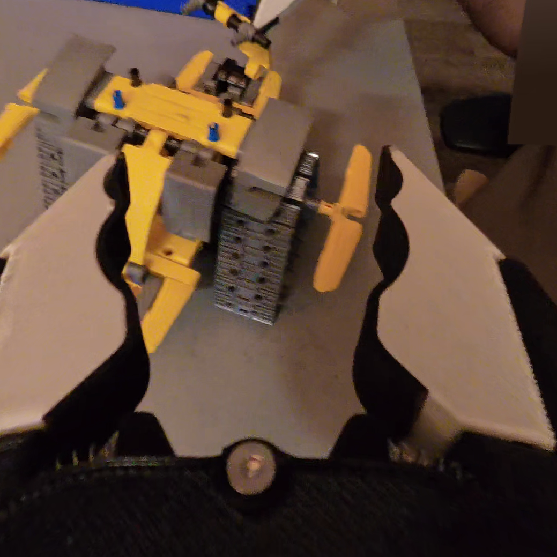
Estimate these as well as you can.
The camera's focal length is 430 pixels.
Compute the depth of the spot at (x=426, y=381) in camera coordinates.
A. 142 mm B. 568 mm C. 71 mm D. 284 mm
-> C.
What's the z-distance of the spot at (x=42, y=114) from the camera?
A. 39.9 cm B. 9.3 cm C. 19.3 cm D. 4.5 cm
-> C.
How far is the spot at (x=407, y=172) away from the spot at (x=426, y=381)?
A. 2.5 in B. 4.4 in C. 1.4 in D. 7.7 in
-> A.
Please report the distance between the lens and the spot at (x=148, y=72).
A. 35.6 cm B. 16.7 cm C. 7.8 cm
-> A.
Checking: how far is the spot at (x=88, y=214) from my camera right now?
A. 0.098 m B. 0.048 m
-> A.
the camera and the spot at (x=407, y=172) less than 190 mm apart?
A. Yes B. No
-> A.
